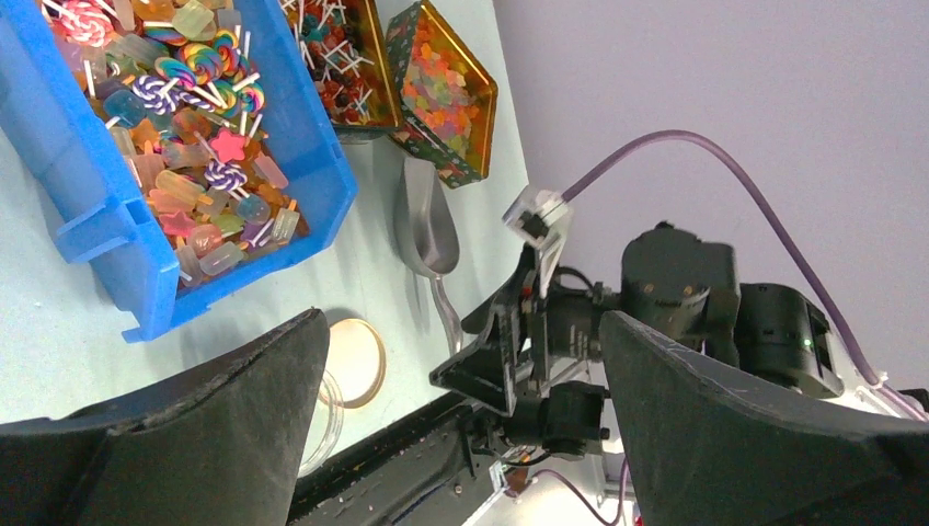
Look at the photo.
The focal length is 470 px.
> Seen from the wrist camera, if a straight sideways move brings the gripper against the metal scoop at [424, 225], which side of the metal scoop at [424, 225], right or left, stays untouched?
left
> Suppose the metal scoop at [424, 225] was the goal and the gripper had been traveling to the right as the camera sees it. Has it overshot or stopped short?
overshot
